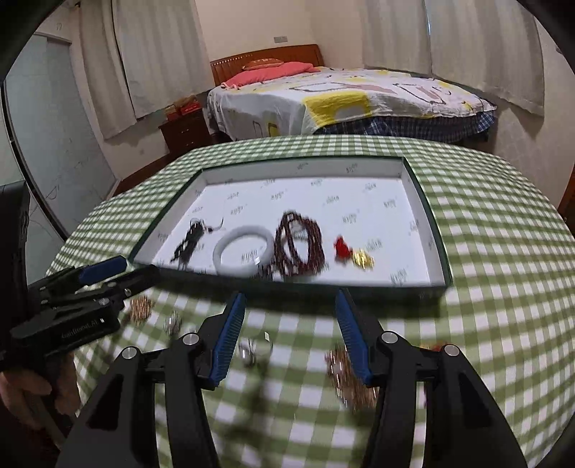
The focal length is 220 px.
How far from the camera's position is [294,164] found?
31.3 centimetres

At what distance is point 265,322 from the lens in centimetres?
17.6

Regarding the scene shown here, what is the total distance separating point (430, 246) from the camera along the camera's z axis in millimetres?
176

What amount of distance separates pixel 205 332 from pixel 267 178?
0.29 meters

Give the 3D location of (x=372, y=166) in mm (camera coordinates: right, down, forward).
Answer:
(117, -106, 286)

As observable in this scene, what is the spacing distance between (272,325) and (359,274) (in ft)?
0.29

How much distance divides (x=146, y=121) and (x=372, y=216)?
2592mm

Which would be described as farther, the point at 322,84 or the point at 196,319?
the point at 322,84

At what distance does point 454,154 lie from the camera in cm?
36.0

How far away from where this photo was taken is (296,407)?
0.12 meters

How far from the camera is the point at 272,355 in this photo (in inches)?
6.05

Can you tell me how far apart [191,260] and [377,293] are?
203mm

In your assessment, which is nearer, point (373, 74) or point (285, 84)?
point (285, 84)

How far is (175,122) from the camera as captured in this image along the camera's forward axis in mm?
1689

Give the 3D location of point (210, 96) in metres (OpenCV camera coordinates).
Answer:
(-0.819, -1.470, 1.785)

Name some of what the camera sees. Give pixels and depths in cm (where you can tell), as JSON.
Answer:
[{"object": "white bangle", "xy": [245, 250]}, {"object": "dark corded pendant", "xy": [189, 239], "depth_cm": 25.2}, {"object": "gold chain", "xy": [350, 382]}, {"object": "dark red bead strand", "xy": [300, 243]}, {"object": "shallow white-lined tray", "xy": [437, 248], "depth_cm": 16.0}]

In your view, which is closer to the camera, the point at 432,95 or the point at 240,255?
the point at 240,255

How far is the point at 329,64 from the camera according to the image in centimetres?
206.1
